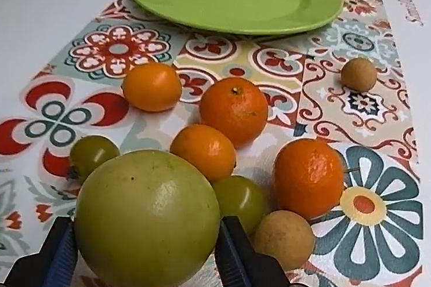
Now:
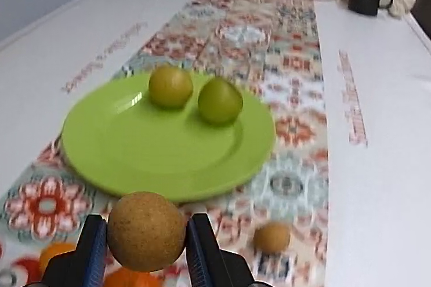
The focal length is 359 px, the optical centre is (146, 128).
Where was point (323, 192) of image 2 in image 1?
[393, 52]
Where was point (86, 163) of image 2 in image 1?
[160, 8]
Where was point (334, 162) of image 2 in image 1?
[397, 31]
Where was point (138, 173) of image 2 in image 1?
[214, 19]
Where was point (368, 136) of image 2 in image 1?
[421, 18]
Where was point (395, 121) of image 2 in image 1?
out of view
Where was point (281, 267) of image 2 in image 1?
[371, 106]
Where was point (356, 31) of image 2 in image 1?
out of view
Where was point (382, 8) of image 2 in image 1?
out of view
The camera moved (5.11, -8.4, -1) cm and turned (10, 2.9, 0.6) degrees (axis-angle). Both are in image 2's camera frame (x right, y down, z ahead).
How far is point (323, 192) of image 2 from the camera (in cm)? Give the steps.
In image 1: (393, 52)
Lens distortion: too large to triangulate
Depth ~ 30.2 cm
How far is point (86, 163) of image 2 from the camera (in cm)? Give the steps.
In image 1: (160, 8)
Lens distortion: too large to triangulate
Depth ~ 32.8 cm
